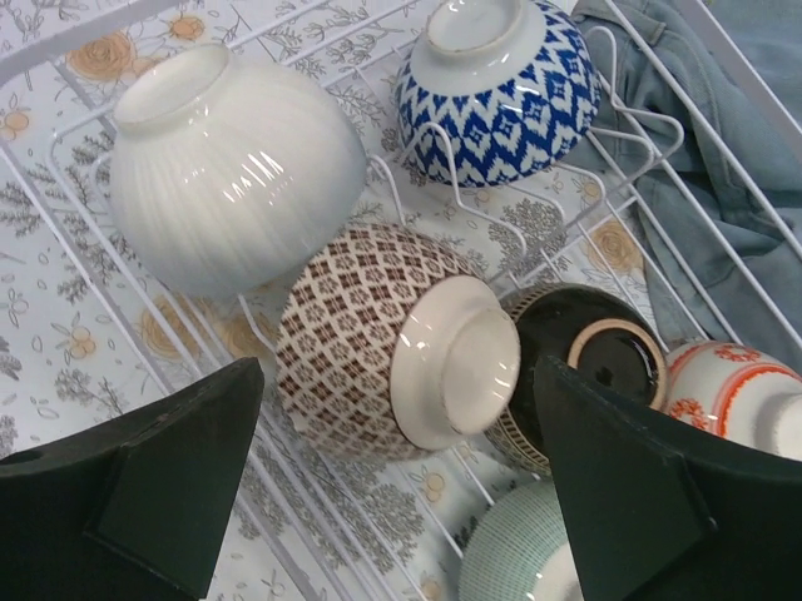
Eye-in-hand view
which one closer to camera, the rack or the blue-and-white ceramic bowl seen at (499, 71)?
the blue-and-white ceramic bowl
Any idea how wide the brown patterned bowl seen at (399, 349) is?
0.100 m
